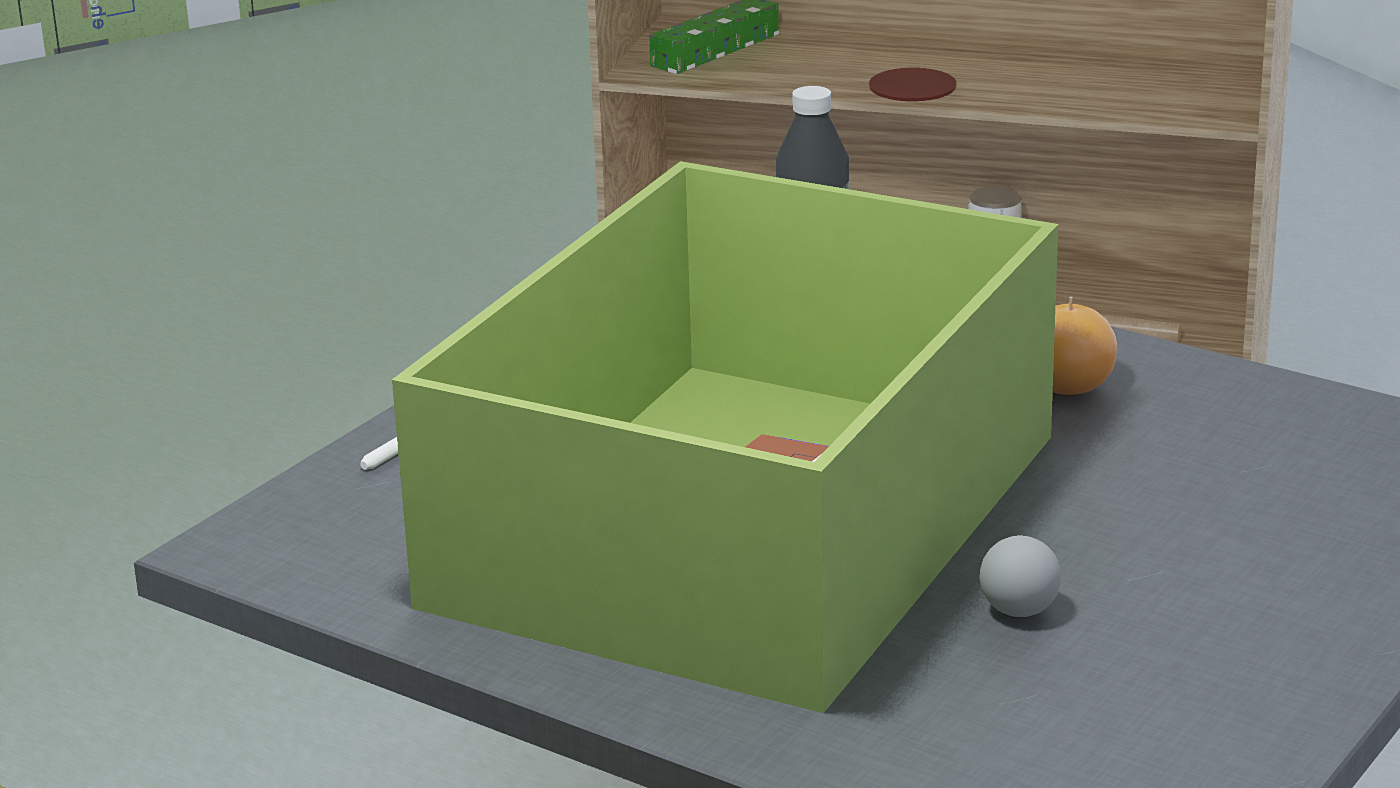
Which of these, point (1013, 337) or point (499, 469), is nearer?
point (499, 469)

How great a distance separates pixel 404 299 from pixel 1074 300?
1240 millimetres

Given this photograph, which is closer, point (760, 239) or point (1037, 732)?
point (1037, 732)

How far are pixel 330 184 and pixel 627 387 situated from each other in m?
2.747

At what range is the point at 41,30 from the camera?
208.34 inches

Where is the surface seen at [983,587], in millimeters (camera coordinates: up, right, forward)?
(-125, 184, 1780)

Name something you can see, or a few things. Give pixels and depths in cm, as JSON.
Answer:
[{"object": "plug", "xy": [380, 455], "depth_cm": 199.8}]

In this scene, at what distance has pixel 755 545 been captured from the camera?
5.469 ft

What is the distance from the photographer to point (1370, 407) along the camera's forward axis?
6.701ft

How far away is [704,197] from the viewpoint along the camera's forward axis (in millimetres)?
2054

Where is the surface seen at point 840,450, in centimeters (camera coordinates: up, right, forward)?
(-3.4, 8.4, 164.4)

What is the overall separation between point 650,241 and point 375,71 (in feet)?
10.690

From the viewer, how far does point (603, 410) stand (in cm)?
200.3

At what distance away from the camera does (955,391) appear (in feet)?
5.929

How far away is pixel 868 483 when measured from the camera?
66.71 inches

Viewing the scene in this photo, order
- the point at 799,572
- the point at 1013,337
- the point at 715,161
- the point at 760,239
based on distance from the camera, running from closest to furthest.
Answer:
the point at 799,572
the point at 1013,337
the point at 760,239
the point at 715,161

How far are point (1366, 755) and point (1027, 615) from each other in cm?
23.5

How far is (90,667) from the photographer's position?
3.337 meters
